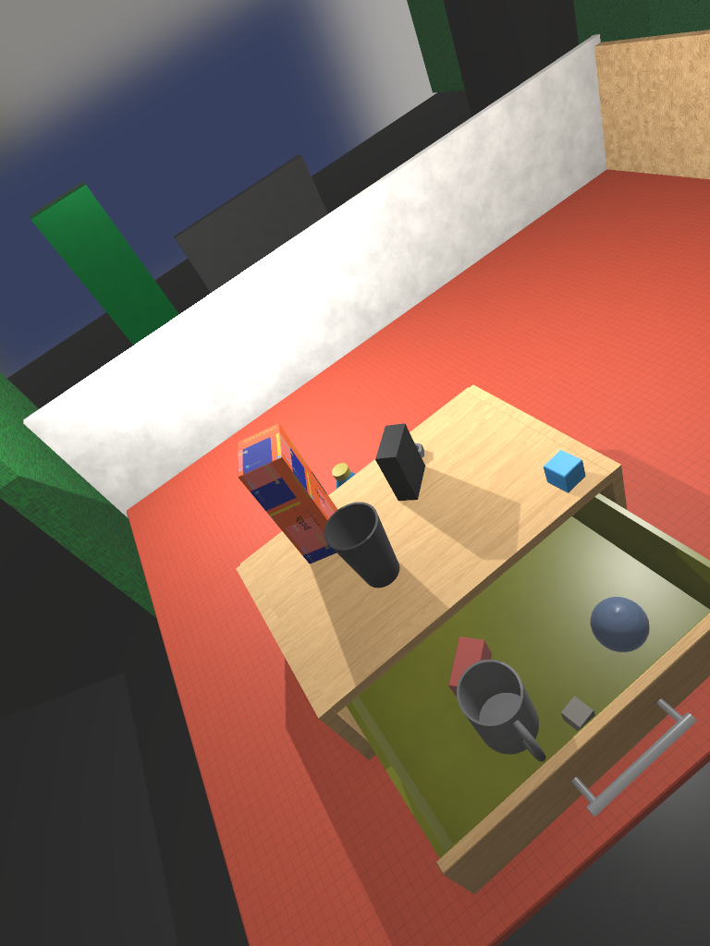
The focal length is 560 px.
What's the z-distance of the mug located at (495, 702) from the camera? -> About 727 mm
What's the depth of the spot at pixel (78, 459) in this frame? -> About 1301 mm
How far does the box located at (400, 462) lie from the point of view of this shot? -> About 783 mm
